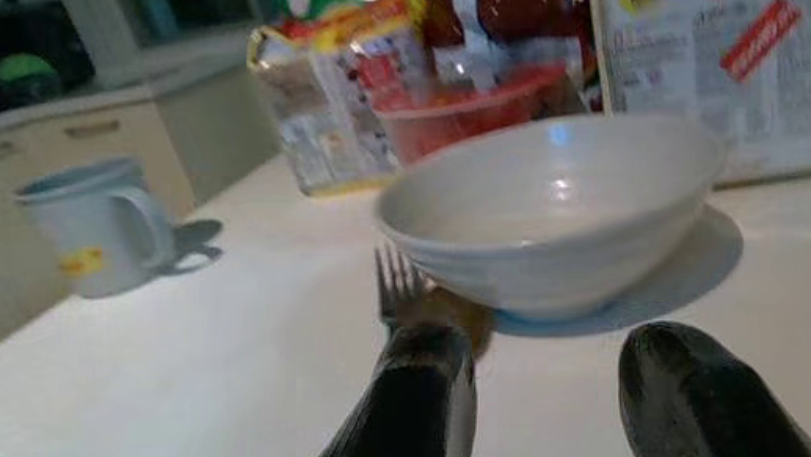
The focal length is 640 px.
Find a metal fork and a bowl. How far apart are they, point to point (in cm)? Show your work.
Metal fork: at (400, 281), depth ~ 35.9 cm
Bowl: at (537, 219), depth ~ 33.6 cm
Gap in the image plane ~ 8.2 cm
Depth gap = 35.9 - 33.6 = 2.3 cm
Total distance = sqrt(gap in the image plane**2 + depth gap**2) = sqrt(8.2**2 + 2.3**2) = 8.5 cm
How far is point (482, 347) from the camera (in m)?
0.28
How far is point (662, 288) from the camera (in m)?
0.30
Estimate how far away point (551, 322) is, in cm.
28.4
